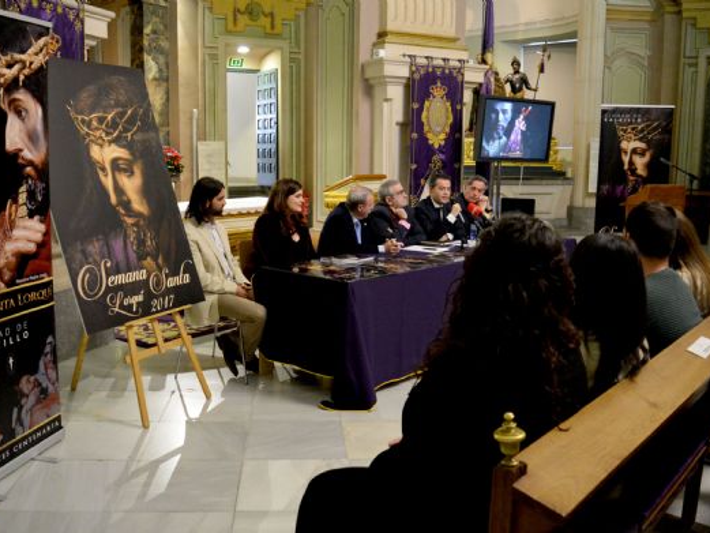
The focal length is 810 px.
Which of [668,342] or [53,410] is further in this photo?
[53,410]

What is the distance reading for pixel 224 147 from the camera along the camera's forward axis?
33.6ft

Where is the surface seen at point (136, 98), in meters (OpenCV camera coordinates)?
(-1.08, -0.83, 3.98)

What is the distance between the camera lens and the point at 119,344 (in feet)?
18.5

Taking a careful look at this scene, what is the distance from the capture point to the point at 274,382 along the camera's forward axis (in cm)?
482

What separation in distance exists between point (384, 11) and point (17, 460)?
620 centimetres

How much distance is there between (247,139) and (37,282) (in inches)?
442

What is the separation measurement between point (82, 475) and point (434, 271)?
2.32m

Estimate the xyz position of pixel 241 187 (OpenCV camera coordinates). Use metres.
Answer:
(-2.02, -1.41, 14.35)

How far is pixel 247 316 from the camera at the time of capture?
4.76 metres

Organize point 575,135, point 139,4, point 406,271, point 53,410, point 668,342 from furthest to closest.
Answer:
point 575,135 → point 139,4 → point 406,271 → point 53,410 → point 668,342

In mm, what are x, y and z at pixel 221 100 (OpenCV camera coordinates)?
(-1857, -2311, 11182)

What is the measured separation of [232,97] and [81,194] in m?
10.8

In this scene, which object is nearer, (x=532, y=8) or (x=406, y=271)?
(x=406, y=271)

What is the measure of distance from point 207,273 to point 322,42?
606cm

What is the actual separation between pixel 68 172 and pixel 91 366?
1858 mm

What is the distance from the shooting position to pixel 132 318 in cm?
387

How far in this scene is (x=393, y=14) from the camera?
8255 mm

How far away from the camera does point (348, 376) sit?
4.27 metres

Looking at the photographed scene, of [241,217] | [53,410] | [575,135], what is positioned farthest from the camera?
[575,135]

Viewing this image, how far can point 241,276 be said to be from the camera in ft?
16.8

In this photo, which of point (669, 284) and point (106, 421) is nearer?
point (669, 284)

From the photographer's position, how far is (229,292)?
481cm
